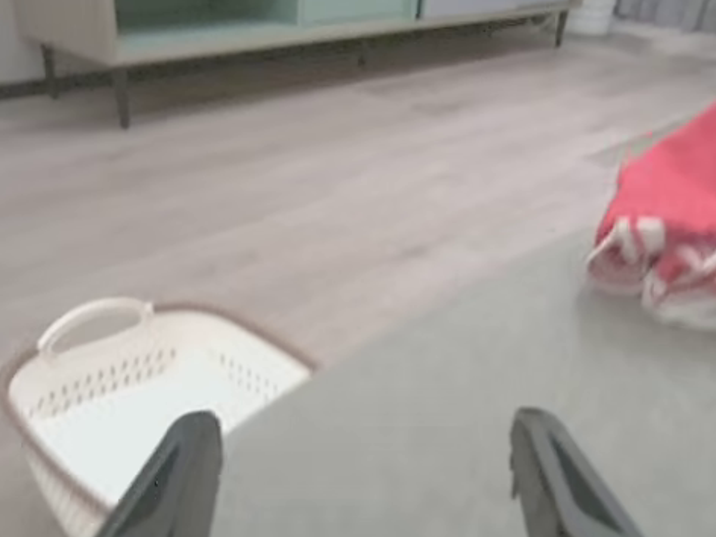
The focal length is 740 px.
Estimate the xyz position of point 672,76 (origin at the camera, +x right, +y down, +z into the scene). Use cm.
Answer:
(112.0, -67.3, 273.1)

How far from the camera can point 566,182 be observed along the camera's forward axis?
5.373 ft

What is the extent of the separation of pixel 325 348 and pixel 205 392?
0.995 ft

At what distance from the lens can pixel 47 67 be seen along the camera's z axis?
1.921 meters

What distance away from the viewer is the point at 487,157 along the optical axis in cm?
175.4

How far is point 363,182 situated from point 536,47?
1755 millimetres

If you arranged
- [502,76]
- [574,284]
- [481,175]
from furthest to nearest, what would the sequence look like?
1. [502,76]
2. [481,175]
3. [574,284]

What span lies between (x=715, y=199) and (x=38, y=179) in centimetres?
138.1

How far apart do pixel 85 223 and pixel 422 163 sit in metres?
0.749

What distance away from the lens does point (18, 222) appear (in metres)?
1.296

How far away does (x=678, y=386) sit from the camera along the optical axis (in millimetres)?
288

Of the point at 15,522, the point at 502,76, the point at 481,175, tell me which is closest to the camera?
the point at 15,522

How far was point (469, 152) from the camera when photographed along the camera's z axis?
1.785 m

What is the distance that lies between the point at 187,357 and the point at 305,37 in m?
1.435

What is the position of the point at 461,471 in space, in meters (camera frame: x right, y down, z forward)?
(0.037, 0.070, 0.251)

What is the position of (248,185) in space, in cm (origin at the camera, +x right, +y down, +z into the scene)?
(-21.5, -15.9, 150.9)

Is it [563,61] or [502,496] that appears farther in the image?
[563,61]

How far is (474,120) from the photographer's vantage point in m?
2.022

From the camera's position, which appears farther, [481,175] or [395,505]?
[481,175]

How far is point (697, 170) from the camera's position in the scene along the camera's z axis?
0.367 metres

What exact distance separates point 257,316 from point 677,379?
0.828m

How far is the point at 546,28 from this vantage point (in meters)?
3.268

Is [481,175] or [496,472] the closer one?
[496,472]
